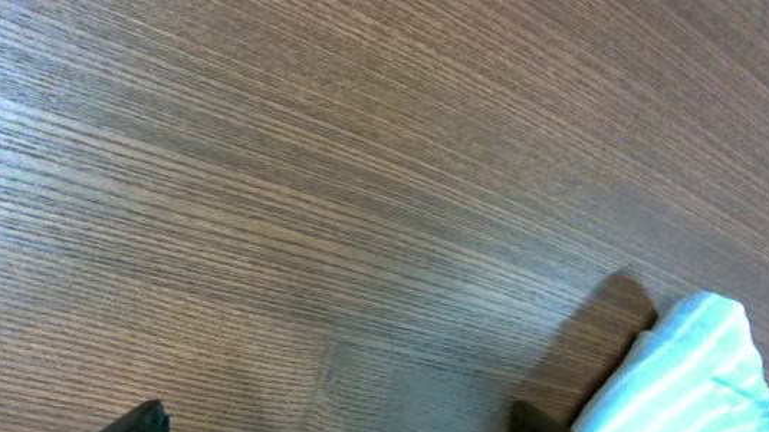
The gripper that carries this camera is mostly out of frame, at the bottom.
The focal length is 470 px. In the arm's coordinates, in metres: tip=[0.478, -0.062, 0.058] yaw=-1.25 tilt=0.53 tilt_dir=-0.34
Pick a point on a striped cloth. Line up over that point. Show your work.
Striped cloth: at (683, 416)
Where the gripper would land: (270, 347)
Offset right in the image: about 0.168 m
Offset up in the image: about -0.035 m
Image right, in the arm's axes = (cos(yaw), sin(yaw)) = (cos(-1.25), sin(-1.25)) = (0.315, -0.949)
Image up, in the arm's axes = (-sin(yaw), cos(yaw)) = (0.949, 0.315)
Move = offset right * image right + offset up * image up = 0.168 * (0.315, -0.949) + (-0.035) * (0.949, 0.315) = (0.020, -0.170) m
Target = tip + move = (0.478, -0.062) + (0.020, -0.170) = (0.498, -0.232) m
Length of the move = sqrt(0.020^2 + (-0.170)^2) = 0.171 m
Lined up to begin with (within 0.02 m)? 0.171 >= 0.02, so no
